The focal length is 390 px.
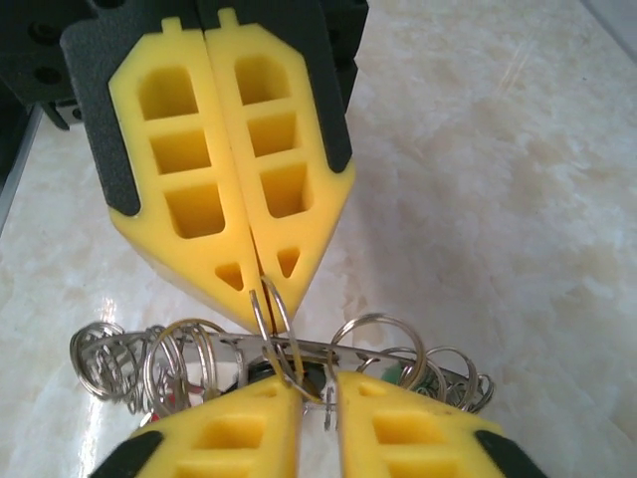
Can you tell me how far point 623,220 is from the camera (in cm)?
36.7

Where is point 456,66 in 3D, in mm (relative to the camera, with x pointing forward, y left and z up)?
(476, -168, 216)

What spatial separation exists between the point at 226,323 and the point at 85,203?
0.543 feet

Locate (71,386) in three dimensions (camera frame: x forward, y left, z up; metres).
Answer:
(0.255, 0.163, -0.094)

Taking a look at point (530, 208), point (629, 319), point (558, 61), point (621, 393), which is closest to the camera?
point (621, 393)

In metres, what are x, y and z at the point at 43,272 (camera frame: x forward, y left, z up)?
(0.294, 0.209, -0.022)

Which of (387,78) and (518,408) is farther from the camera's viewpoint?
(387,78)

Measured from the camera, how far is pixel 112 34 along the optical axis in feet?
0.250

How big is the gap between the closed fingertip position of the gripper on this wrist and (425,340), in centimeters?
21.6

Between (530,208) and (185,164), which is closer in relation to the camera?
(185,164)

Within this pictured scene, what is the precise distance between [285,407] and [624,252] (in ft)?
1.293

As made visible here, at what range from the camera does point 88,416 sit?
24.6 cm

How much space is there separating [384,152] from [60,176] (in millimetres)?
298

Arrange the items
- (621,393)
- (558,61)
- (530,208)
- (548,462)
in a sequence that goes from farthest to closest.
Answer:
(558,61) > (530,208) > (621,393) > (548,462)

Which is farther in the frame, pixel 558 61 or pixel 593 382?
pixel 558 61

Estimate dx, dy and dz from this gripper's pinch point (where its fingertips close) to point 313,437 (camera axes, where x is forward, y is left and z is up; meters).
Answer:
(0.157, 0.004, -0.090)

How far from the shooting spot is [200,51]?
7.9 centimetres

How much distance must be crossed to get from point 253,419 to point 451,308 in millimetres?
263

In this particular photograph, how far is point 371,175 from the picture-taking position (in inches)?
14.61

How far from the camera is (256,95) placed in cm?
9.0

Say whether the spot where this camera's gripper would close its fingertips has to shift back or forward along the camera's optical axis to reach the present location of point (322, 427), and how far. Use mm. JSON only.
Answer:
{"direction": "forward", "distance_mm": 161}

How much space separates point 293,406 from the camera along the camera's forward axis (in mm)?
73

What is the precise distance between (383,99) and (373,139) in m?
0.067

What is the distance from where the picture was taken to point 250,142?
80mm

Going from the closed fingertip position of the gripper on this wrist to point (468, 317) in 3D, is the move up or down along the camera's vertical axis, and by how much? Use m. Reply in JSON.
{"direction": "down", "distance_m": 0.022}

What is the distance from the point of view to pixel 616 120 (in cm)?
44.4
